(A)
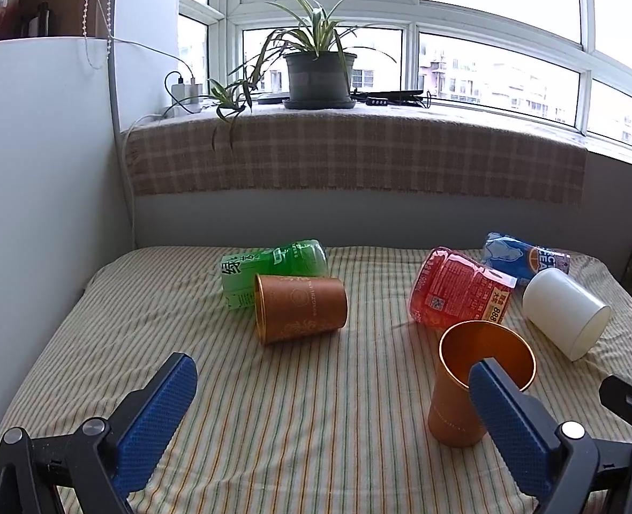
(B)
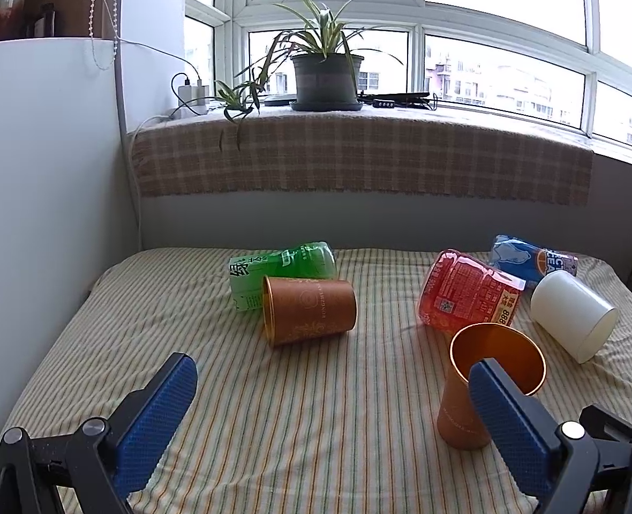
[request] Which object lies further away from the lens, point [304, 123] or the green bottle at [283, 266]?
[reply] Point [304, 123]
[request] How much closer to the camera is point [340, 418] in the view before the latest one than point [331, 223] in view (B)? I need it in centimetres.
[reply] 34.0 cm
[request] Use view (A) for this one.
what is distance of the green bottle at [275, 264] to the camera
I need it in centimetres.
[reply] Approximately 35.3 cm
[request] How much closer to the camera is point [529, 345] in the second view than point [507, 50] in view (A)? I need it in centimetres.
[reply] 82.7 cm
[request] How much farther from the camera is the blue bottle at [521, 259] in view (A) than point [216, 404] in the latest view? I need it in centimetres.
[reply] 10.9 cm
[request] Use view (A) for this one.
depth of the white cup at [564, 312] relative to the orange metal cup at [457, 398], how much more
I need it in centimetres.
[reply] Approximately 8.3 cm
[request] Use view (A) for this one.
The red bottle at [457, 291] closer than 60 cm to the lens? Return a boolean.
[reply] True
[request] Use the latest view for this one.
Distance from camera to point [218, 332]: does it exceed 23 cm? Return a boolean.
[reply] True
